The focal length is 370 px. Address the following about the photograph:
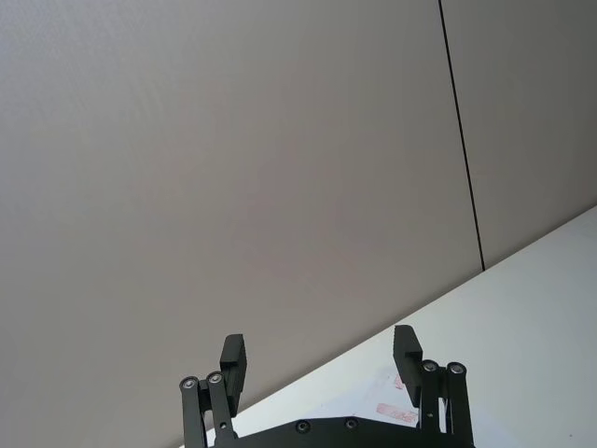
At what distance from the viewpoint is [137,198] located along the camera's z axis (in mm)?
332

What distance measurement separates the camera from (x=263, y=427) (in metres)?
0.366

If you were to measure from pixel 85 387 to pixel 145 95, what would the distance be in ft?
0.891

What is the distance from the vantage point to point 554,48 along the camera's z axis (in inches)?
20.80

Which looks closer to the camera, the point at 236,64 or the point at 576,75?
the point at 236,64

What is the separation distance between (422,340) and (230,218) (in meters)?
0.260

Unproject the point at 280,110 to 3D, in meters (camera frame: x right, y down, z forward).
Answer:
(-0.020, -0.110, 0.377)

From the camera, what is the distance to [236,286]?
383 mm

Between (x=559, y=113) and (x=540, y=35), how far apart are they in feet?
0.396

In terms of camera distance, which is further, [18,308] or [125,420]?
[125,420]

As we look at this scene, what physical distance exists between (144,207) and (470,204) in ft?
1.367

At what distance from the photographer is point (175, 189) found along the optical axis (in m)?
0.345

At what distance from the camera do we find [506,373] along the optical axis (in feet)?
1.153

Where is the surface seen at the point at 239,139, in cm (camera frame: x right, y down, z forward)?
(-6.0, -7.8, 36.3)

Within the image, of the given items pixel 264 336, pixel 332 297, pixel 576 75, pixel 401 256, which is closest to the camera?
pixel 264 336

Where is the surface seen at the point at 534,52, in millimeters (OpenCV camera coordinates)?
(332, -234, 514)

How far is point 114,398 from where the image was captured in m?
0.346

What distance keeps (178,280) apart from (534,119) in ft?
1.763

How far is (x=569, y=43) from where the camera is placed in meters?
0.540

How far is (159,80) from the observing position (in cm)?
32.7

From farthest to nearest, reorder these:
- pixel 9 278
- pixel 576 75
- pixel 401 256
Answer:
pixel 576 75, pixel 401 256, pixel 9 278

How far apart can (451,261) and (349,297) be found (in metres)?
0.166

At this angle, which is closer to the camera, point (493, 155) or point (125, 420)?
point (125, 420)
